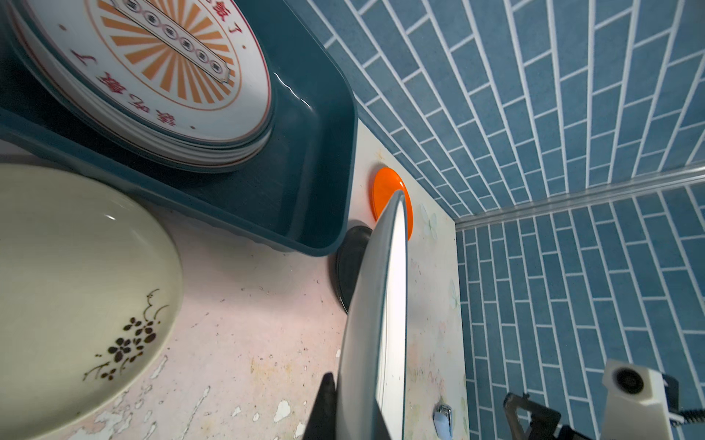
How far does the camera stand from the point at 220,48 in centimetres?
23.6

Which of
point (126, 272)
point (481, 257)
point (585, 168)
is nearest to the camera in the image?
point (126, 272)

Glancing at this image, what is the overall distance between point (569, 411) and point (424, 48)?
819 millimetres

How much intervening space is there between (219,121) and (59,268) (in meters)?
0.151

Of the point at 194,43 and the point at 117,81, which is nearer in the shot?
the point at 117,81

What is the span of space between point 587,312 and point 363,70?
0.767 meters

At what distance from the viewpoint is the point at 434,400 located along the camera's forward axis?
0.541 m

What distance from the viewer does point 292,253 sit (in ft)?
1.031

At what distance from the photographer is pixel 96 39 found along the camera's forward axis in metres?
0.168

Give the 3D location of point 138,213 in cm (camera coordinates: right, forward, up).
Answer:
(-15.7, 18.9, 2.0)

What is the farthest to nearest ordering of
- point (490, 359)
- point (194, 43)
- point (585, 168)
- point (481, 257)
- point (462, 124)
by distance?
point (481, 257), point (490, 359), point (585, 168), point (462, 124), point (194, 43)

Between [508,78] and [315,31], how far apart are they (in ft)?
1.082

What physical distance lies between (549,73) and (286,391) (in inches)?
23.36

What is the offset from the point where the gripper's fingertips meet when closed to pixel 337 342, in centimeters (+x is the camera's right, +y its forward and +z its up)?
(-0.6, 25.6, -8.4)

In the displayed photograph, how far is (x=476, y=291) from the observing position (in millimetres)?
813

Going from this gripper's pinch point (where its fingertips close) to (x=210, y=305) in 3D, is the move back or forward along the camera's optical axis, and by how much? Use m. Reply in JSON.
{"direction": "forward", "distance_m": 0.140}

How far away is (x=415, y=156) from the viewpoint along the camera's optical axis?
0.618m

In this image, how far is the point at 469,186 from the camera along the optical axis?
716 mm

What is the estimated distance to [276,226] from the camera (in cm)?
29.5

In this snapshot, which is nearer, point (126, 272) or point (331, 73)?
point (126, 272)

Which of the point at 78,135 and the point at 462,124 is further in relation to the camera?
the point at 462,124

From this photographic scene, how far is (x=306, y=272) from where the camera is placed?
32.6 centimetres

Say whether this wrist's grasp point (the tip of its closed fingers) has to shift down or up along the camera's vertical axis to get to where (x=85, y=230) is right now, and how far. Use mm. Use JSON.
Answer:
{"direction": "up", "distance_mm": 59}

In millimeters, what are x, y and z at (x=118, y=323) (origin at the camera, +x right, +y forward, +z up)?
(-168, 184, -57)

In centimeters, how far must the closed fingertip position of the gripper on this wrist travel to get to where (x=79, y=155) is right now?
17.1

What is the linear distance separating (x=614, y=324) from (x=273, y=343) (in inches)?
31.53

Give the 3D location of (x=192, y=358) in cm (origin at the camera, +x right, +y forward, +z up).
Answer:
(-13.2, 21.7, -9.7)
